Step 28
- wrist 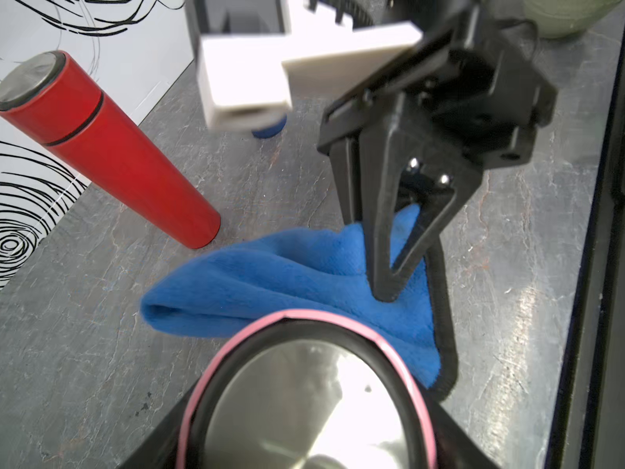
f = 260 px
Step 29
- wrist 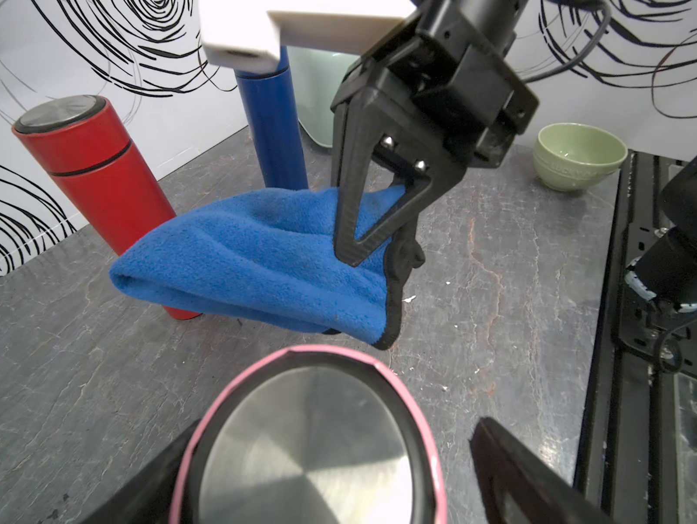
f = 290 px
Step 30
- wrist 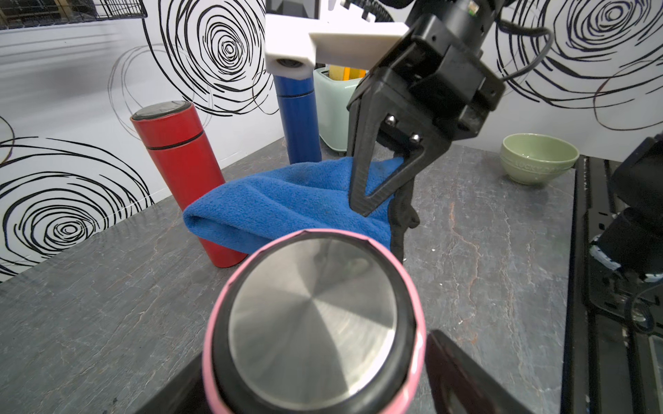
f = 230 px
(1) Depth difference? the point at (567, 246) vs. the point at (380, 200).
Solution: Roughly 17.5 cm.
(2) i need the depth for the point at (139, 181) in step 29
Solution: Roughly 24.8 cm.
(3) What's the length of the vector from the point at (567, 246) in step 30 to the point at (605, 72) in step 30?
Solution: The distance is about 35.1 cm.
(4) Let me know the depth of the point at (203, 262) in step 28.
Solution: 12.8 cm from the camera.
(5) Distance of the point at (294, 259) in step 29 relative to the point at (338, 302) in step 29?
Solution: I'd say 3.1 cm.
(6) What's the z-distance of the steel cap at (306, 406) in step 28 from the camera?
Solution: I'd say 6.6 cm.
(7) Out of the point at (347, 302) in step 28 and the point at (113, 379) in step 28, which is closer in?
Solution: The nearer one is the point at (347, 302) in step 28.
